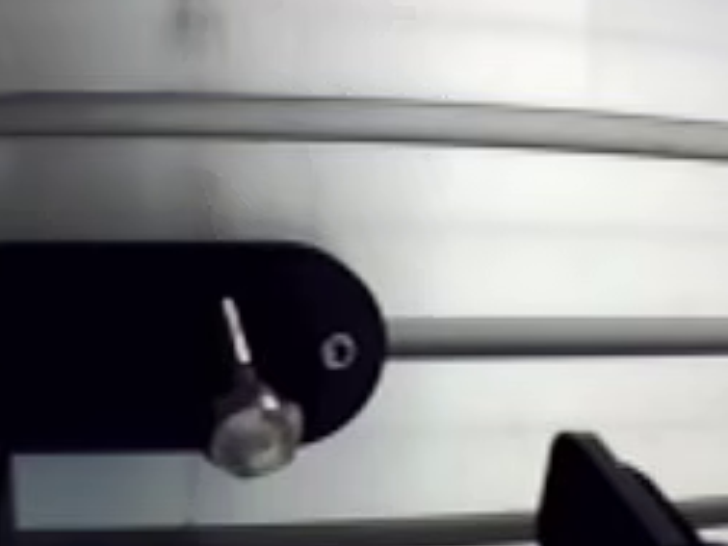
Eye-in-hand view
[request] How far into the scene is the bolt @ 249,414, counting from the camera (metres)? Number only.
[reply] 0.194
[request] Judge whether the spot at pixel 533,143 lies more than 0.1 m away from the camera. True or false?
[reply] true
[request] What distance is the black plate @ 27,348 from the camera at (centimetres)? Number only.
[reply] 22.0
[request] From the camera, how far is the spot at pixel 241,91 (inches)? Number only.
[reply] 9.3
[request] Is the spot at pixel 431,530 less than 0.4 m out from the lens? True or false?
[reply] true
